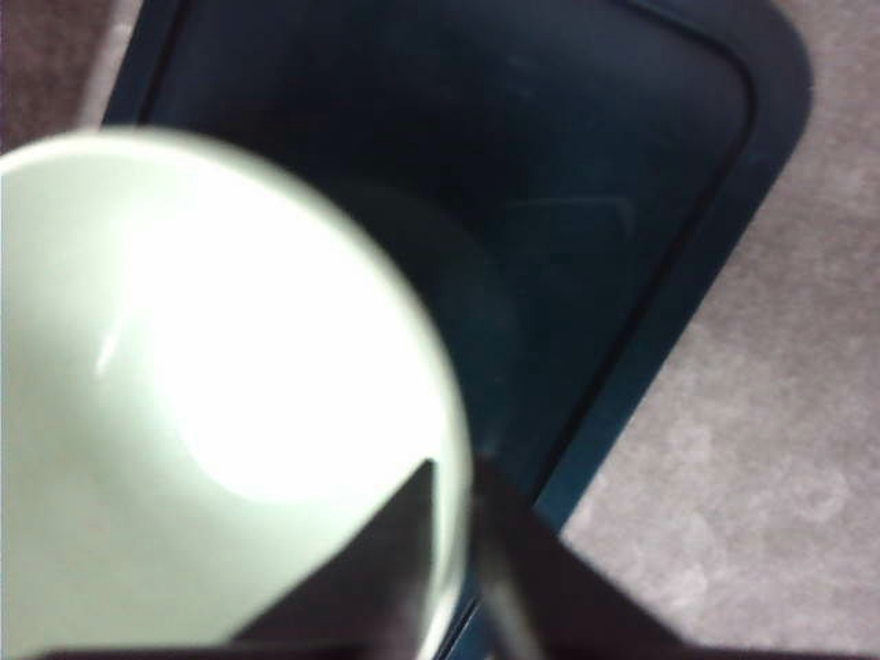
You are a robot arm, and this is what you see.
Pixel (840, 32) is 0 mm above the work surface.
